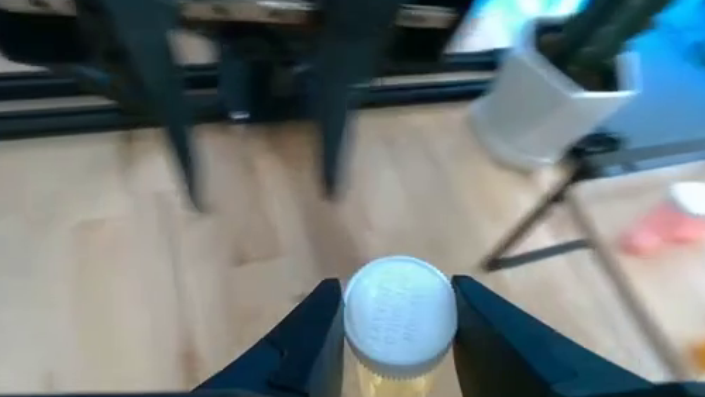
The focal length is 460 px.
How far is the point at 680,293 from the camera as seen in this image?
324 mm

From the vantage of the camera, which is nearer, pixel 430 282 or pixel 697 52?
pixel 430 282

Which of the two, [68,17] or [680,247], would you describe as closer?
[68,17]

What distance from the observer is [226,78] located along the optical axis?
1.690 feet

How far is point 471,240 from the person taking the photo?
49.3 cm

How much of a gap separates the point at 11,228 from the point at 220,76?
25.4 centimetres

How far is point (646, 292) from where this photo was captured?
0.319m

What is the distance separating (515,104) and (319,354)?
0.503m

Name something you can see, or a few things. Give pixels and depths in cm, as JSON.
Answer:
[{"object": "yellow medicine bottle", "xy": [392, 344], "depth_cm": 9.1}, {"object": "white cap", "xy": [399, 307], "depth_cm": 9.5}]

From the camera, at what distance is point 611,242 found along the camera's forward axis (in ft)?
1.111

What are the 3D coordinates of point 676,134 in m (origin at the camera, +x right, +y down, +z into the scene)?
(1.548, -0.306, 2.172)

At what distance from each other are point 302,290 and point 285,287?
16mm

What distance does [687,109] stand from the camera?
232.1 centimetres

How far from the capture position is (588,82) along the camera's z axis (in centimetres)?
48.3

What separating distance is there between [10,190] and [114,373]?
202 mm

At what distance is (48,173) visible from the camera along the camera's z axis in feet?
1.410

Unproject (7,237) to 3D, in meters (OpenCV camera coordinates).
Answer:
(-0.295, 0.033, 0.388)

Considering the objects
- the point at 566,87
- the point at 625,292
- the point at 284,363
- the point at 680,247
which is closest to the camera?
the point at 284,363
